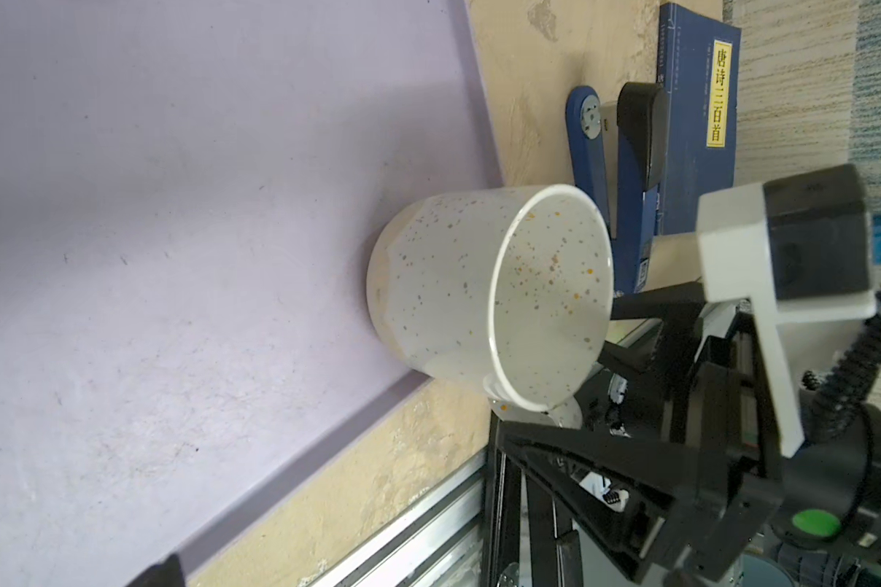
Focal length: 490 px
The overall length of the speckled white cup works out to 119 mm.
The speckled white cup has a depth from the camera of 185 mm.
